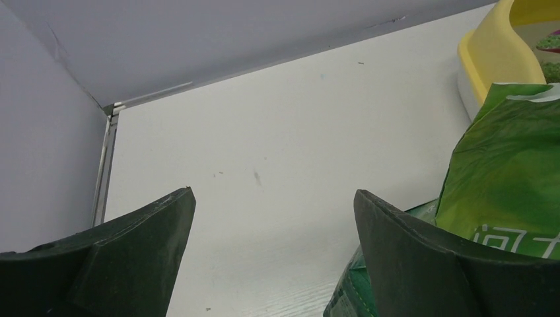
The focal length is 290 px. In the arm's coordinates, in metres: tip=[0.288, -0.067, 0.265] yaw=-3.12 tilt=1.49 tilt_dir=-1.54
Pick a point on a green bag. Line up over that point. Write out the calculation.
Green bag: pixel (498, 209)
Spot straight below the gripper: (313, 291)
Error right in the picture ~ 0.138 m
Error up in the picture ~ 0.010 m
Picture right, in the arm's axes = (cos(yaw), sin(yaw)) = (cos(-3.12), sin(-3.12)) = (-1.000, -0.022)
Picture up, in the arm's axes = (-sin(yaw), cos(yaw)) = (0.022, -1.000)
Move = error right * picture right + error up * picture up = 0.138 * (-1.000, -0.022) + 0.010 * (0.022, -1.000) = (-0.138, -0.013) m
New position = tip + move = (0.288, -0.067) + (-0.138, -0.013) = (0.150, -0.080) m
Distance to move = sqrt((-0.138)**2 + (-0.013)**2) = 0.139 m
Lined up already (within 0.02 m)? 0.139 >= 0.02, so no
